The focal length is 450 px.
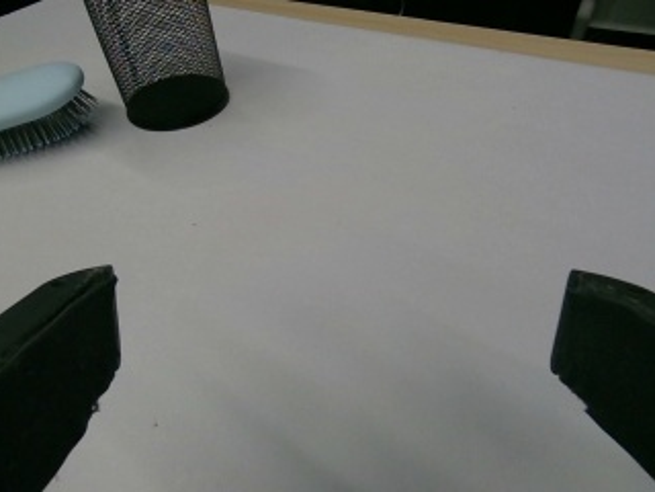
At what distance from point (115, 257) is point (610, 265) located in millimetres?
247

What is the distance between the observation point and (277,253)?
0.763 feet

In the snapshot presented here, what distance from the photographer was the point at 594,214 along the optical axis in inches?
9.35

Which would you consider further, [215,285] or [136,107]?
[136,107]

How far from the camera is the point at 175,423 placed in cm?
17.1

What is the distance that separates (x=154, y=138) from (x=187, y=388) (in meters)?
0.209

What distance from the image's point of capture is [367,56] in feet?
1.277

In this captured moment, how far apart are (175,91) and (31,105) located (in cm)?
9.6

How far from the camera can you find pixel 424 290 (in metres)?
0.210

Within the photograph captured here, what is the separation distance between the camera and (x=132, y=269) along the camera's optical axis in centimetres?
23.0

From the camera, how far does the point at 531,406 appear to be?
169mm

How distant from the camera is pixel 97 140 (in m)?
0.324

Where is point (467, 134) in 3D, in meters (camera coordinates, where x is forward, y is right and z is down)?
(0.296, 0.090, -0.072)

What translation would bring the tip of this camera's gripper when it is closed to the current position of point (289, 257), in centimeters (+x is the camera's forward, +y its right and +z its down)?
(11.7, -1.9, -0.1)

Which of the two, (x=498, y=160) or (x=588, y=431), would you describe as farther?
(x=498, y=160)

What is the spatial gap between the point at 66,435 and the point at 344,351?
13.2 centimetres

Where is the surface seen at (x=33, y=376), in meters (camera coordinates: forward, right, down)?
(0.060, -0.042, 0.019)

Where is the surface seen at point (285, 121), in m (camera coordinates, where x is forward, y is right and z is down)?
(0.323, -0.031, -0.090)

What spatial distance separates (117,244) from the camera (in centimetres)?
24.4

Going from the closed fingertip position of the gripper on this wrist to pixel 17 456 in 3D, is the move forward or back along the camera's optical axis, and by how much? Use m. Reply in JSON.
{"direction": "back", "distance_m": 0.055}

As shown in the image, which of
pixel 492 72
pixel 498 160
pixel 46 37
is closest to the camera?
pixel 498 160

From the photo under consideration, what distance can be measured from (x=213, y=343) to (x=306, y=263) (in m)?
0.061

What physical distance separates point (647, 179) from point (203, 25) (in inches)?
11.38

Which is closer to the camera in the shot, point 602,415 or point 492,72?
point 602,415

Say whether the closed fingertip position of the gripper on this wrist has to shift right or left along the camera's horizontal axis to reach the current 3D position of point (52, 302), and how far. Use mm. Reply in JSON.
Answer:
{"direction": "left", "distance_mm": 45}

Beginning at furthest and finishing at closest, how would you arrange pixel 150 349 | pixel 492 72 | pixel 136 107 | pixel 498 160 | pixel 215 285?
pixel 492 72
pixel 136 107
pixel 498 160
pixel 215 285
pixel 150 349

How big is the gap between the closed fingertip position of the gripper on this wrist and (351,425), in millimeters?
83
